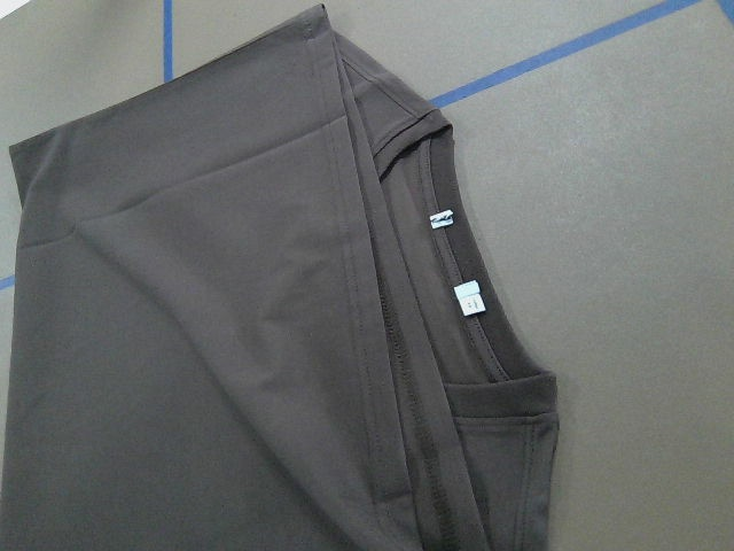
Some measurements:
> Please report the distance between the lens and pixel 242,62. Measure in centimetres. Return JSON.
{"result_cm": 45}
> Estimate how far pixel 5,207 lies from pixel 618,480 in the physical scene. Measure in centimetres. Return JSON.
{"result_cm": 55}
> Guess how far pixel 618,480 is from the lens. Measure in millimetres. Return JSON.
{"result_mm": 239}
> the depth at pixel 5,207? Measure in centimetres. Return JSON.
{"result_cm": 50}
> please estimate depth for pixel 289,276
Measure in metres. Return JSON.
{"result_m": 0.35}
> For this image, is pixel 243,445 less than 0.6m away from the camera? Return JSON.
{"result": true}
